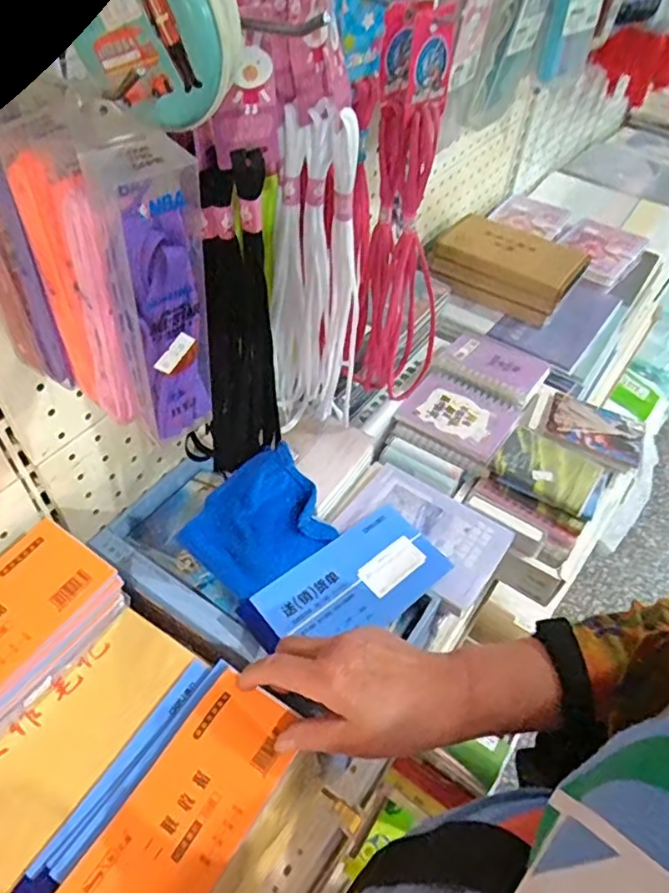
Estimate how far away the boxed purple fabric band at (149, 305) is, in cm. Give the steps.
Edge pixels: (134, 140), (192, 430)
Physical size ≈ 13.7 cm
Size in pixels = sqrt((192 - 134)^2 + (430 - 140)^2) = 296 px
Focal length ≈ 610 px
Depth = focal length * physical size / size in pixels = 610 * 13.7 / 296 = 28.2 cm
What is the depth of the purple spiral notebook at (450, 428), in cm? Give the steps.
Edge pixels: (409, 396), (500, 447)
Physical size ≈ 11.6 cm
Size in pixels = sqrt((500 - 409)^2 + (447 - 396)^2) = 104 px
Depth = focal length * physical size / size in pixels = 610 * 11.6 / 104 = 68.0 cm
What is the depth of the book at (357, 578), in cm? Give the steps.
Edge pixels: (267, 652), (428, 540)
Physical size ≈ 16.5 cm
Size in pixels = sqrt((428 - 267)^2 + (652 - 540)^2) = 196 px
Depth = focal length * physical size / size in pixels = 610 * 16.5 / 196 = 51.4 cm
